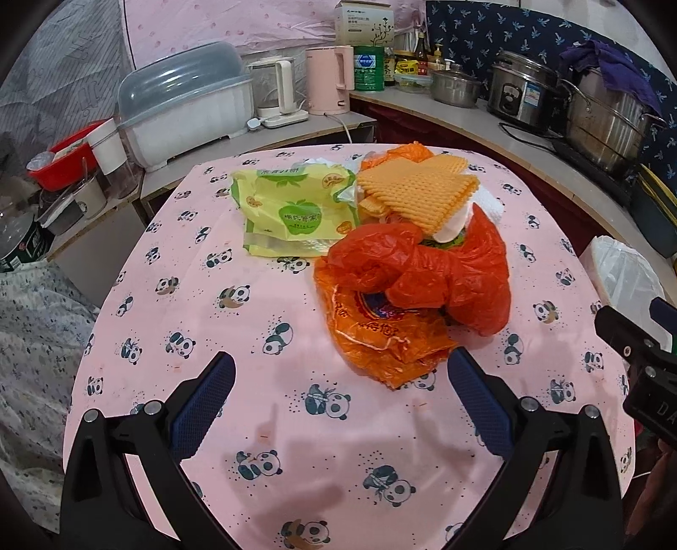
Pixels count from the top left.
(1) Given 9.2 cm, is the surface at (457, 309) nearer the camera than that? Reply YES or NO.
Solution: NO
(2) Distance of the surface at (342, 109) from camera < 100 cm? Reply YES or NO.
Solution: YES
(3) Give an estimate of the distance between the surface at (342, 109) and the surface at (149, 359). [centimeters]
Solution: approx 85.0 cm
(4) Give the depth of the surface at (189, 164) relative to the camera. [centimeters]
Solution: About 54.7 cm.
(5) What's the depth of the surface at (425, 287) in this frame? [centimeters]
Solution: Somewhere near 16.1 cm.
